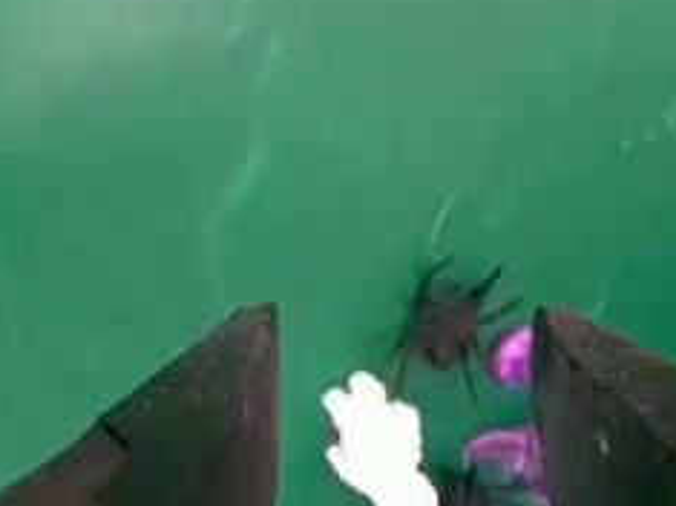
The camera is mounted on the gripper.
Which is farther out, point x=119, y=340 or point x=640, y=159?
Point x=640, y=159.
Nearer to camera: point x=665, y=447, or point x=444, y=165?
Point x=665, y=447.
How much distance separates the camera from point x=493, y=24 in centimetres? Roughly is fine. Write numbers in words.
Twenty centimetres.
Please estimate how far point x=338, y=173 lies from point x=493, y=24. (in centimetres) Roughly is fine. Write numbers in words.
Five centimetres.
What distance is point x=338, y=173 from the camera at in centimetres? Roughly is fine. Write numbers in words.
Nineteen centimetres.
Taking 7.4 centimetres as the threshold, is point x=185, y=168 beyond it from the camera? Answer yes or no.
Yes.
